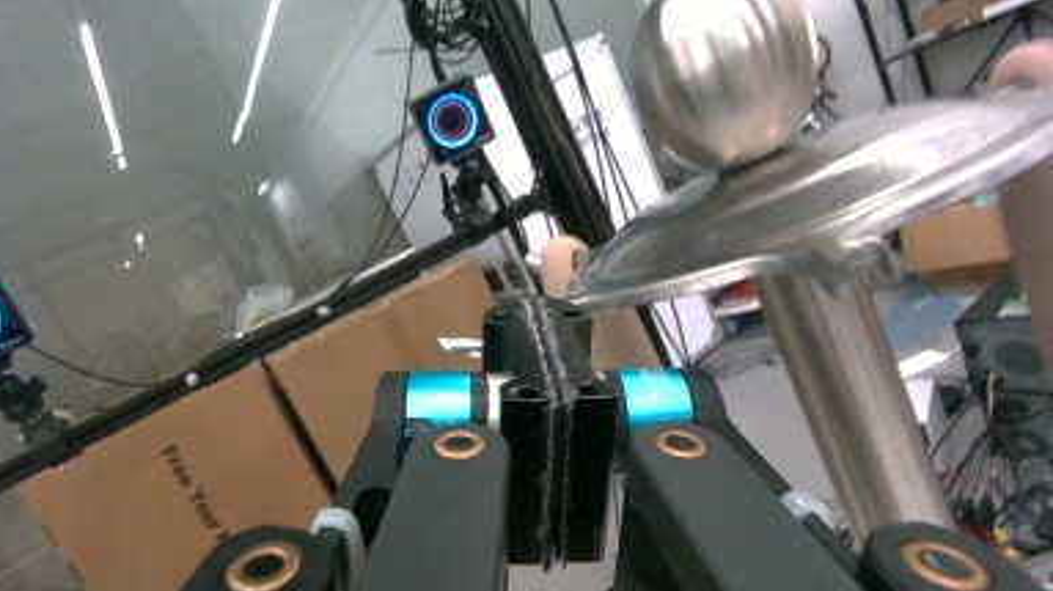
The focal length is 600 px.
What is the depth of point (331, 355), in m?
1.847
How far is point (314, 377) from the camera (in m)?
1.818
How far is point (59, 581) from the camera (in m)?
2.285
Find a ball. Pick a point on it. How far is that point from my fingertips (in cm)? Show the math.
Where the fingertips would meet: at (518, 360), depth ≈ 11.2 cm
Ball: at (724, 72), depth ≈ 10.4 cm
Forward = object depth − fingertip depth = 10.4 − 11.2 = -0.8 cm
Right of the fingertips ≈ 3.5 cm
Down from the fingertips ≈ -5.1 cm
Straight-line distance = √(forward² + right² + down²) = √((-0.8)² + 3.5² + (-5.1)²) = 6.2 cm
